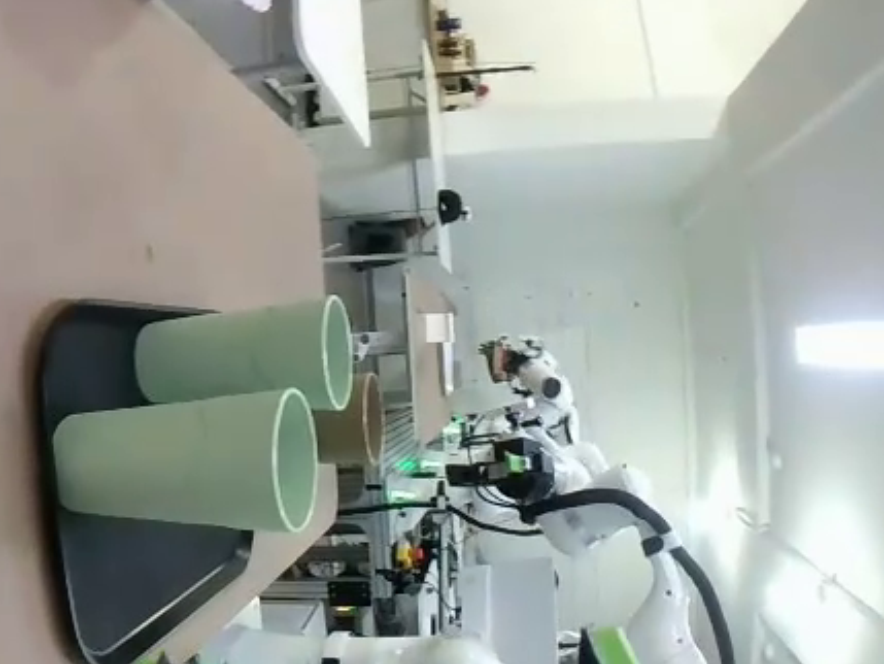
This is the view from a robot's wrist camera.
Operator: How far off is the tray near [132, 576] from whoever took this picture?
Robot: 536 millimetres
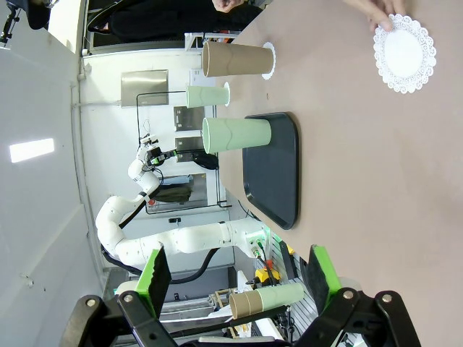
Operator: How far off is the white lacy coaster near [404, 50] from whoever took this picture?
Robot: 236 millimetres
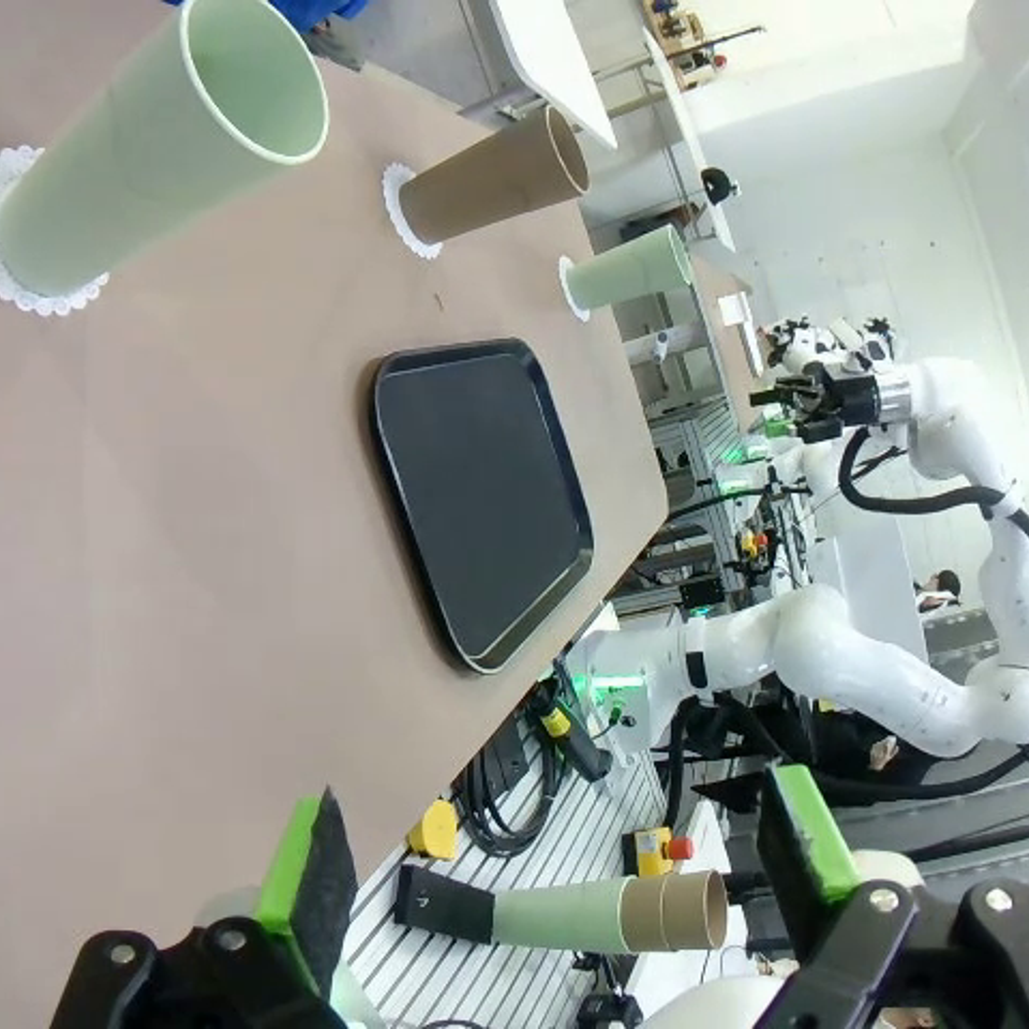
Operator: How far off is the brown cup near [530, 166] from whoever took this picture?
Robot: 596 millimetres
